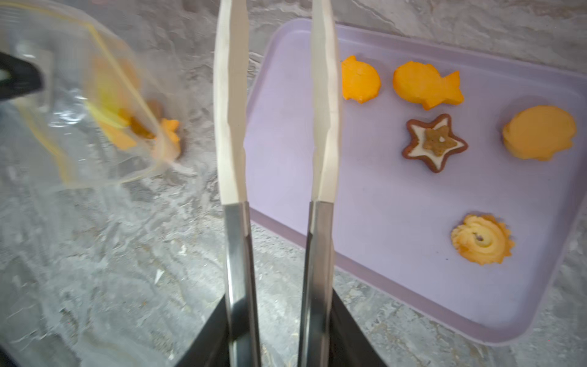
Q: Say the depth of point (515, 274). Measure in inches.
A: The camera is 6.9 in from point (515, 274).
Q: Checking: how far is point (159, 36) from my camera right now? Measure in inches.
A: Maybe 12.1 in.
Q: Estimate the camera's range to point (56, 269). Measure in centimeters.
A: Estimated at 33.3 cm.
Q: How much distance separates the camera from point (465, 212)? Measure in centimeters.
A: Its depth is about 18.9 cm.
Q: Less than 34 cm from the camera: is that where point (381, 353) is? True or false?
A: true
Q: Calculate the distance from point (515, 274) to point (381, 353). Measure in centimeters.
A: Somewhere around 13.5 cm.
